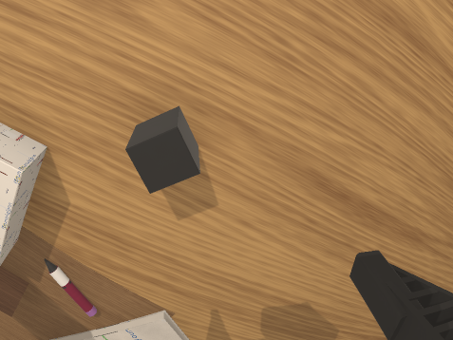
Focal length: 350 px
> Give me the side offset to the block at pixel (1, 289), measured from the fingertips. Give it in mm. Digits only. Count right as positive.
-208
> Relative to where the hand is now, is the marker at pixel (70, 289) left or right?
left
> Does the hand have to go higher or lower in its camera image to point at the block at pixel (1, 289)?
down
> Which way must you shift to be aligned with point (103, 64): left or right?
left
